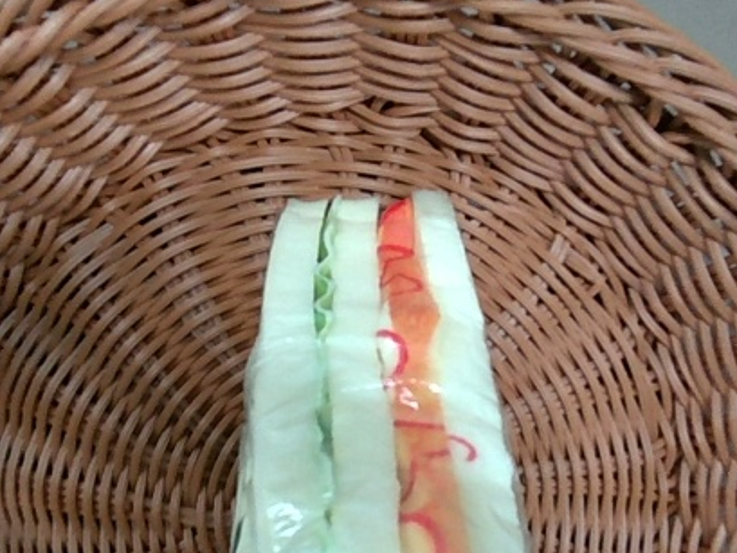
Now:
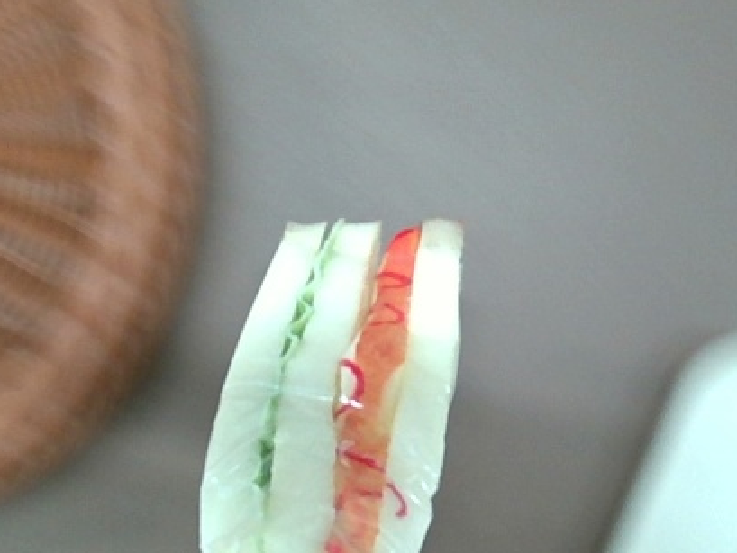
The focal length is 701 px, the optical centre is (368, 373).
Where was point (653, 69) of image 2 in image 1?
out of view
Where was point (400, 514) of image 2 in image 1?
moved
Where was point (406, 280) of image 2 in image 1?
moved
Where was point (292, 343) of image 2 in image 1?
moved
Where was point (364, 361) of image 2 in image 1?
moved
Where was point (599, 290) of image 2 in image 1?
out of view
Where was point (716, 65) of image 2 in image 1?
out of view
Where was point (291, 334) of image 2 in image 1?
moved
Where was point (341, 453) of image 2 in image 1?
moved
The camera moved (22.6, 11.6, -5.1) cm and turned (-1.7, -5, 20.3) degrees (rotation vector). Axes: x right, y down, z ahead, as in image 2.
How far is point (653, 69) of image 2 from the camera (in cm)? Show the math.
Match in image 1: out of view, so can't triangulate
Estimated depth ≈ 27.6 cm
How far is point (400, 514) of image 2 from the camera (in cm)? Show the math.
Match in image 1: it moved, so can't triangulate
Estimated depth ≈ 14.7 cm
